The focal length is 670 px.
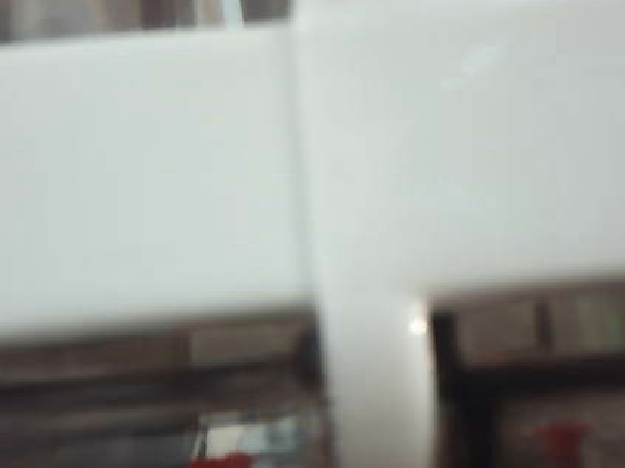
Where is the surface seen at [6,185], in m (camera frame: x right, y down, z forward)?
(-0.032, -0.005, 0.072)

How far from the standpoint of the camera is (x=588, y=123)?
67mm

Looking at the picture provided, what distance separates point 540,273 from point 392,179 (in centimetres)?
1.8

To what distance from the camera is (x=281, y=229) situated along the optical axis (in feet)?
0.228

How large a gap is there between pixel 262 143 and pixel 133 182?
1.4 cm

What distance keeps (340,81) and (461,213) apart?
0.018m

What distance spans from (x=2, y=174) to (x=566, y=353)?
6.3 centimetres

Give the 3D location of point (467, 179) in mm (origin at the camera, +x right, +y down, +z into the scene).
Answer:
(15, -5, 67)

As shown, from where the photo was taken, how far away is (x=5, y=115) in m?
0.072

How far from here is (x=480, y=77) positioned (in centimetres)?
6.8

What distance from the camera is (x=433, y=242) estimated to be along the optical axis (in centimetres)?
6.7

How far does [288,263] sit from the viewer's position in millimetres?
69

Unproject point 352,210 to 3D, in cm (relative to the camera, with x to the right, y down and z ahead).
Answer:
(0.4, -0.2, 6.8)

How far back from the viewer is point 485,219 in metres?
0.067

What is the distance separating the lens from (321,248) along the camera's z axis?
0.225 feet

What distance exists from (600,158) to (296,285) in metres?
0.033

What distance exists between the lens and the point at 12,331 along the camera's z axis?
2.86 inches

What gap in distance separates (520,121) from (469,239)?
0.042 ft
